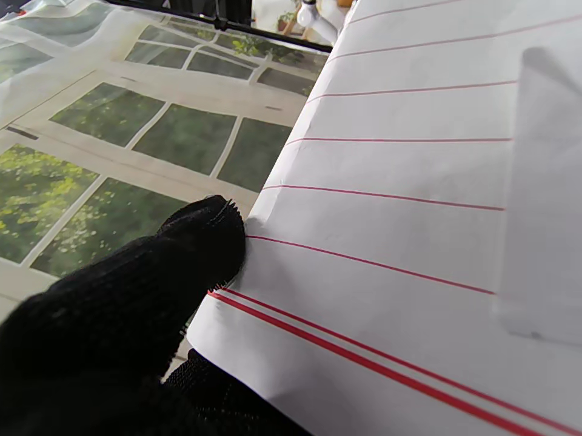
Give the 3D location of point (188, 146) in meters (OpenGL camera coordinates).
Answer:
(-0.205, 0.142, -0.643)

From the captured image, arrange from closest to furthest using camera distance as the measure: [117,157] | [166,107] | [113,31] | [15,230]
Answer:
[15,230] → [117,157] → [166,107] → [113,31]

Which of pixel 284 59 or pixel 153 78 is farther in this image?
pixel 284 59

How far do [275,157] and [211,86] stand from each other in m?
0.264

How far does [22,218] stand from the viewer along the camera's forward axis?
44.7 cm

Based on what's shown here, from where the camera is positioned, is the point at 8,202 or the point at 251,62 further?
the point at 251,62

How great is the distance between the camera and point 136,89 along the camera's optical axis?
2.344 feet

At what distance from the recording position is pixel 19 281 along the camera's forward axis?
389mm

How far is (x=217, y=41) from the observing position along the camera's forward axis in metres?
0.919

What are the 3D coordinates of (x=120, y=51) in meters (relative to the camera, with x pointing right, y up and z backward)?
(-0.425, 0.416, -0.789)

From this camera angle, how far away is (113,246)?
470 millimetres

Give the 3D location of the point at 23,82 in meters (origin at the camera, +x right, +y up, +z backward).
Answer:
(-0.560, 0.288, -0.635)

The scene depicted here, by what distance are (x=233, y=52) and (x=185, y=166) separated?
0.456 m

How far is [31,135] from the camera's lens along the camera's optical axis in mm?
550

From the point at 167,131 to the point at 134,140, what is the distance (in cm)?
7.0

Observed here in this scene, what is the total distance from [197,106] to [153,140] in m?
0.149

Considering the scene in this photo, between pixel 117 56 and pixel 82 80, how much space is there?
0.132 metres

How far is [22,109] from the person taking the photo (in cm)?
58.6

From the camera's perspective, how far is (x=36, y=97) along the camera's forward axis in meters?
0.615

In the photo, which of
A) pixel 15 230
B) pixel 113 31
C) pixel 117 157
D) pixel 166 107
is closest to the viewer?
pixel 15 230

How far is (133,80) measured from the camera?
0.729 m

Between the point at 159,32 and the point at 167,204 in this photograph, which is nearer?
the point at 167,204

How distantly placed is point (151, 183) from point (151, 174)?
0.024m
